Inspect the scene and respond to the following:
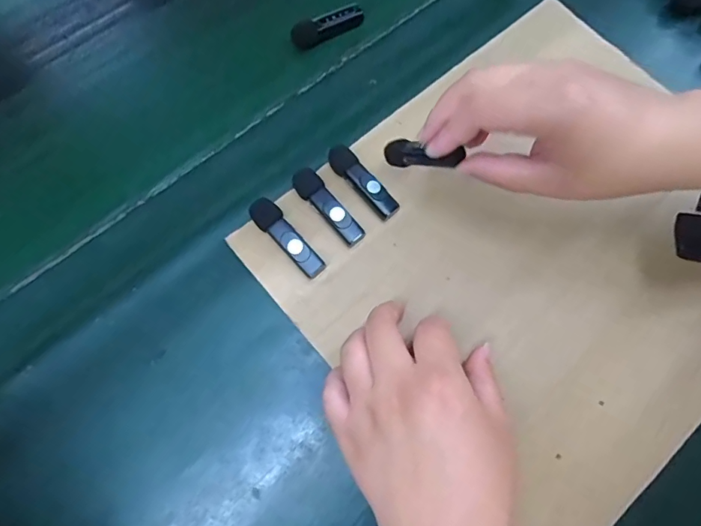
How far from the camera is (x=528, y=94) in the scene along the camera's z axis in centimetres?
22.5

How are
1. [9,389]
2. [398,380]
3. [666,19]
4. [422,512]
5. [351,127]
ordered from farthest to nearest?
[666,19]
[351,127]
[9,389]
[398,380]
[422,512]

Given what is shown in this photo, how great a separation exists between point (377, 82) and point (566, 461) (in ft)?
1.005

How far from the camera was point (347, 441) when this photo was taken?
245 mm

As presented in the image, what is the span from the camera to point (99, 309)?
12.09 inches

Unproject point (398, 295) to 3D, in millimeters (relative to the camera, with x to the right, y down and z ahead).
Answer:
(33, 23, 316)

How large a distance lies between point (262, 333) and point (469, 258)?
153 mm

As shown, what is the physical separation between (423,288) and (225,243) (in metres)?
0.142

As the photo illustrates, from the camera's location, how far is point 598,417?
294 mm

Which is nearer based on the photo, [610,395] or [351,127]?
[610,395]

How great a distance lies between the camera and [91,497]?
273 mm

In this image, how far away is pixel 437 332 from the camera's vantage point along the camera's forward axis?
10.06 inches

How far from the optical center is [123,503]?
27.4cm

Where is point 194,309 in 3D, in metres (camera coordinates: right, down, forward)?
(-0.106, 0.031, 0.310)

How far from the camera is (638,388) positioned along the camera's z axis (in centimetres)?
29.6

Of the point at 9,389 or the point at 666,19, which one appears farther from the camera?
the point at 666,19

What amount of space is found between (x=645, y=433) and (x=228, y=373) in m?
0.270

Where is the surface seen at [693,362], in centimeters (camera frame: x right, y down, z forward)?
(22.5, 6.5, 29.9)

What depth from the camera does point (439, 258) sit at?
12.74 inches

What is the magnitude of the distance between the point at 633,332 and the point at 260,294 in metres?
0.252

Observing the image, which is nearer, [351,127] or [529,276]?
[529,276]

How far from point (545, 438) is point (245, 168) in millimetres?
279

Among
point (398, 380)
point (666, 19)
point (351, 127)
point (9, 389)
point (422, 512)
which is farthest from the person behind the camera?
point (666, 19)
